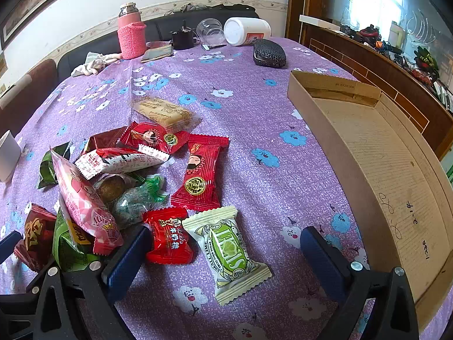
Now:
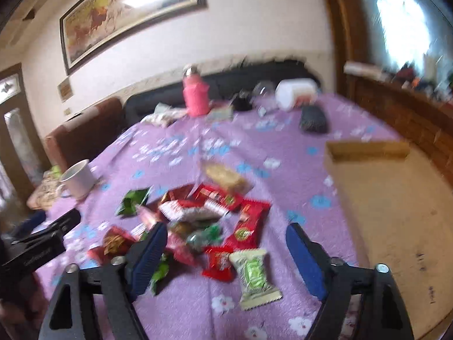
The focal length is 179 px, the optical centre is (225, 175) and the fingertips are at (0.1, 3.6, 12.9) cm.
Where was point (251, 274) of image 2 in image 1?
[224, 250]
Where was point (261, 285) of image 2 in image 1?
[242, 266]
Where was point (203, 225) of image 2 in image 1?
[137, 179]
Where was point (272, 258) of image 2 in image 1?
[246, 218]
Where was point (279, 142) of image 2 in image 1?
[229, 73]
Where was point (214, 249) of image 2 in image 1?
[157, 214]
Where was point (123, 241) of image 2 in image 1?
[44, 224]
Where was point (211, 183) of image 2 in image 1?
[145, 122]
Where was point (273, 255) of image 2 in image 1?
[246, 213]
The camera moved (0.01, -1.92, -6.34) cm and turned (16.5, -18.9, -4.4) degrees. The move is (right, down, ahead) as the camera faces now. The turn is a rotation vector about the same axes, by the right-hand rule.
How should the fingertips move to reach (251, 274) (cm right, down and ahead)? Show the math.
Same point in image 1: (224, 250)
Lens distortion: too large to triangulate
Depth ~ 13.3 cm
Right of the camera ~ 2.1 cm
Down from the camera ~ 8.3 cm
From the fingertips = (right, down, depth) - fingertips = (2.1, 8.3, 13.3) - (0.1, 3.6, 12.9) = (2.0, 4.7, 0.4) cm
Between the fingers? no
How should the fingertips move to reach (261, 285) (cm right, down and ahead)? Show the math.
Same point in image 1: (242, 266)
Lens distortion: too large to triangulate
Depth ~ 12.5 cm
Right of the camera ~ 2.9 cm
Down from the camera ~ 9.0 cm
From the fingertips = (right, down, depth) - fingertips = (2.9, 9.0, 12.5) - (0.1, 3.6, 12.9) = (2.8, 5.4, -0.4) cm
Between the fingers? no
